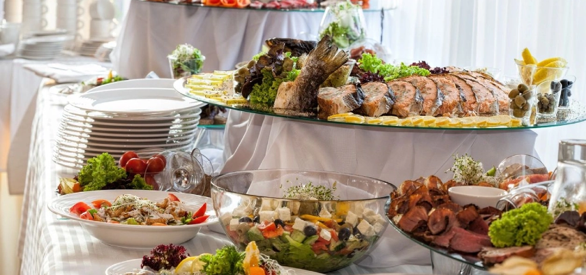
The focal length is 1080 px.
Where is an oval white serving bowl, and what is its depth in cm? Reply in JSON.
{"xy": [134, 231], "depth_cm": 167.8}
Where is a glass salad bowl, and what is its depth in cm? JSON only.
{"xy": [303, 215], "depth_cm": 155.7}
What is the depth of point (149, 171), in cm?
194.7
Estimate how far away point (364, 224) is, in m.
1.573
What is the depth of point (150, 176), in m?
1.943
